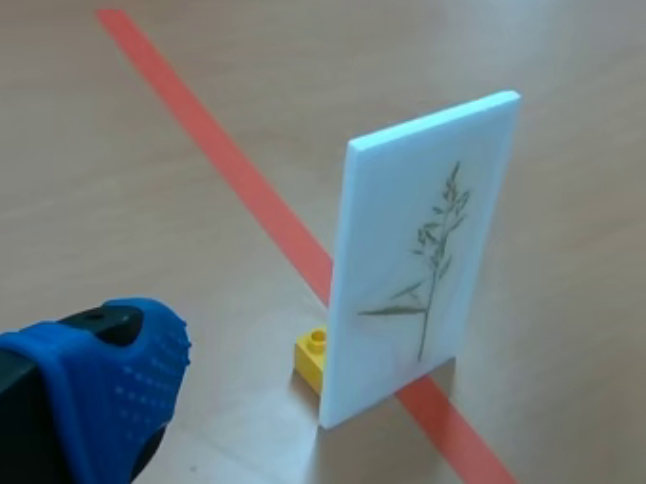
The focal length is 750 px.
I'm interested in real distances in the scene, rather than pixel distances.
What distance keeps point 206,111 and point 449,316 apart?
229 mm

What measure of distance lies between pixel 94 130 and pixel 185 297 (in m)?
0.142

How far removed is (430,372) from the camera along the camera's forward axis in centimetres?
34.5

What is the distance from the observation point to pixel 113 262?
383mm

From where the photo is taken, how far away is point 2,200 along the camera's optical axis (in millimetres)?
410

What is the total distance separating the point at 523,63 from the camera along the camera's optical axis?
1.828 ft

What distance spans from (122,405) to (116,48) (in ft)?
1.509

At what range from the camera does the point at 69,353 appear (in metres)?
0.090

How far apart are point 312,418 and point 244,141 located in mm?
197

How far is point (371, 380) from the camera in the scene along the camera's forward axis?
0.318 metres

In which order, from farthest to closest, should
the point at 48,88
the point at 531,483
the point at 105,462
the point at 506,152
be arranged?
the point at 48,88
the point at 531,483
the point at 506,152
the point at 105,462

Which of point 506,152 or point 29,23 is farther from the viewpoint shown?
point 29,23

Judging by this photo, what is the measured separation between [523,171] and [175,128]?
0.213 metres

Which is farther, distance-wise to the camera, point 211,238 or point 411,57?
point 411,57

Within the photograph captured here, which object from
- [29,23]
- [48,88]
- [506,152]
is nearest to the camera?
[506,152]

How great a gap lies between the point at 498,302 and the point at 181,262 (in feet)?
0.533

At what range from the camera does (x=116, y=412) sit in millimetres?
99

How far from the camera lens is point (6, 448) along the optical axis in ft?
0.271

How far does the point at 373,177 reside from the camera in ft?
0.787

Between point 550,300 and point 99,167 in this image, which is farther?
point 99,167

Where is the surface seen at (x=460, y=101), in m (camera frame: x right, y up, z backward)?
(0.095, 0.096, -0.513)

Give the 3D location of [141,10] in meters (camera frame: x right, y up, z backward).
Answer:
(-0.125, 0.162, -0.560)

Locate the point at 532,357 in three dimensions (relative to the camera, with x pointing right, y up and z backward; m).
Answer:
(0.103, -0.057, -0.355)
